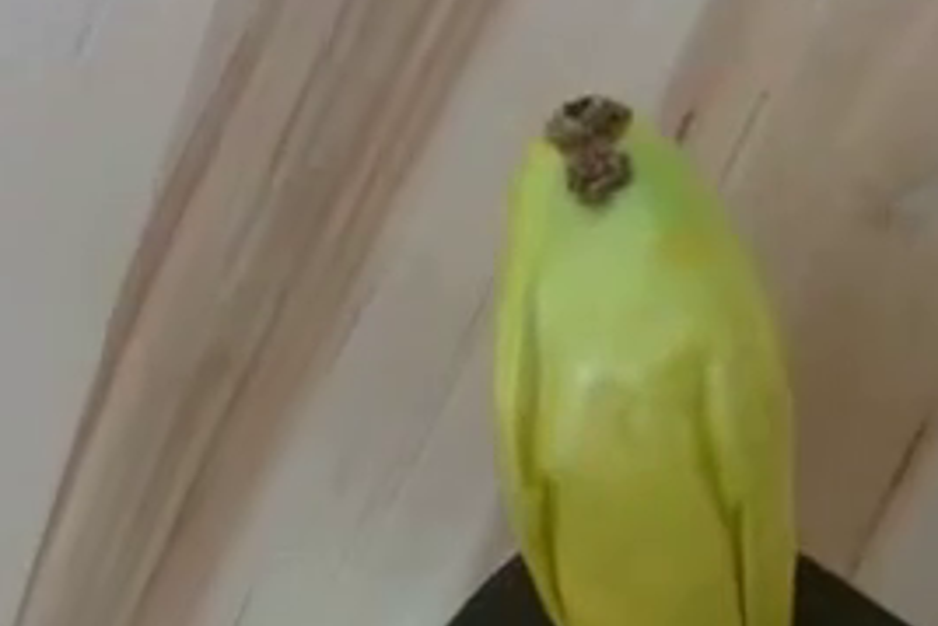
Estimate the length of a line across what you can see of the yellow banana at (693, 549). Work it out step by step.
Physical span ~ 2.0 cm
Endpoints: (523, 549), (792, 549)
Span in pixels = 792 - 523 = 269 px
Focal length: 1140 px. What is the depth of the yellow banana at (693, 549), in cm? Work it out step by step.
Distance = focal length * physical span / span in pixels = 1140 * 2.0 / 269 = 8.5 cm
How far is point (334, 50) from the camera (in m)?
0.110
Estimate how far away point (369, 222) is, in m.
0.114
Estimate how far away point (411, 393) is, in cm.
11.9
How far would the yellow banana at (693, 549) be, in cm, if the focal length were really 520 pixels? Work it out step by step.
Distance = focal length * physical span / span in pixels = 520 * 2.0 / 269 = 3.9 cm
